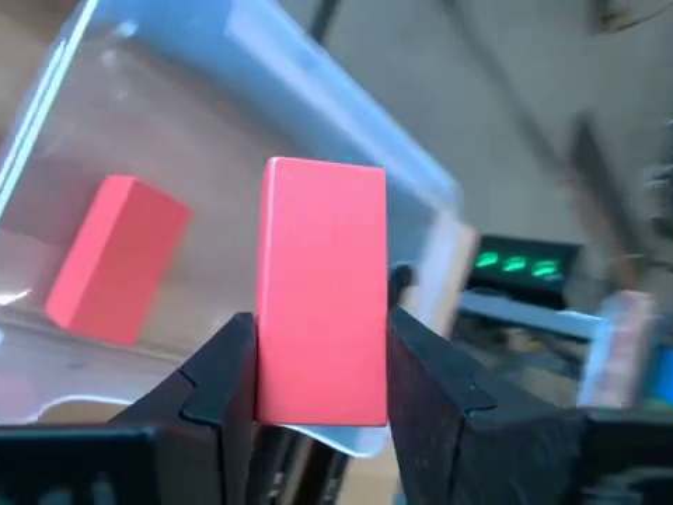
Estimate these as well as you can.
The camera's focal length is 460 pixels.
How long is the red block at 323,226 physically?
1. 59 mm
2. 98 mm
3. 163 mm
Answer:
1.
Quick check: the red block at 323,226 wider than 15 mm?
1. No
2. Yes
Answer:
2.
